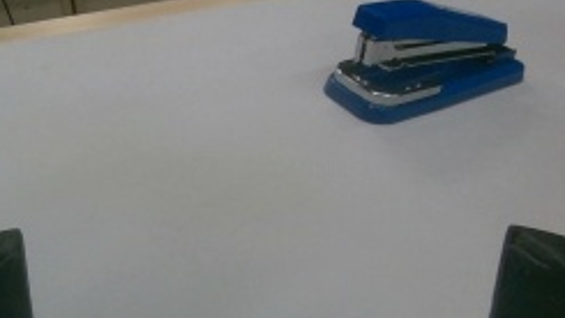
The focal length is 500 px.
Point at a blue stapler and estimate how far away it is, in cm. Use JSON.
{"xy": [432, 61], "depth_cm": 30.2}
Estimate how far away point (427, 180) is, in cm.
25.1
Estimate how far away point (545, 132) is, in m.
0.286
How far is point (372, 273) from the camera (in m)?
0.205
